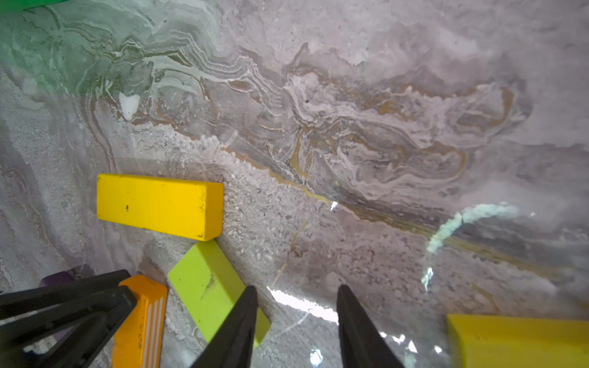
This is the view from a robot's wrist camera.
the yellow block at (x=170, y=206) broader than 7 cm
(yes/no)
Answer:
no
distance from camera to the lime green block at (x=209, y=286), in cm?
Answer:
about 11 cm
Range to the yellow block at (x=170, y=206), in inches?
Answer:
about 5 in
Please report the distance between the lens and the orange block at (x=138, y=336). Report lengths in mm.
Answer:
about 135 mm
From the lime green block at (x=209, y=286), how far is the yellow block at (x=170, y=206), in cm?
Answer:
about 5 cm
